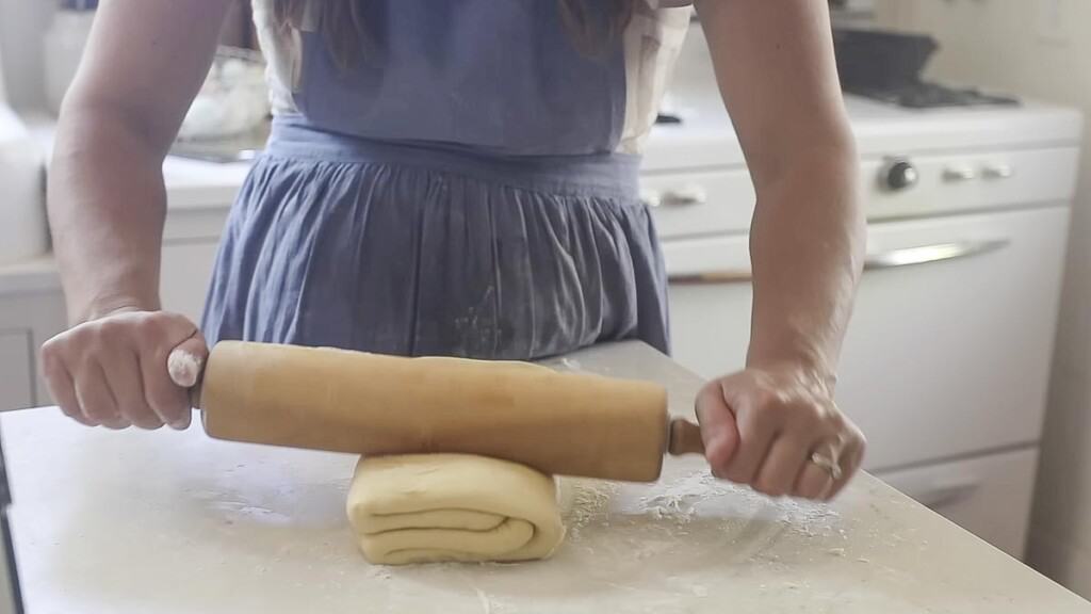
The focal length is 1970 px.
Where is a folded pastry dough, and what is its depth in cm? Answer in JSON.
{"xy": [452, 510], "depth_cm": 132.9}
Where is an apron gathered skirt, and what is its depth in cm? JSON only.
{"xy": [436, 251], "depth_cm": 156.1}
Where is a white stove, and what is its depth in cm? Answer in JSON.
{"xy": [911, 292], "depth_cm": 245.7}
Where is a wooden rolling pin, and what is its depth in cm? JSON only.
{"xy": [439, 410], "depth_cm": 137.0}
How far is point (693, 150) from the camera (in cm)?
226.1
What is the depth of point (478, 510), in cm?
132.8
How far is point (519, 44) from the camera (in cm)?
152.6
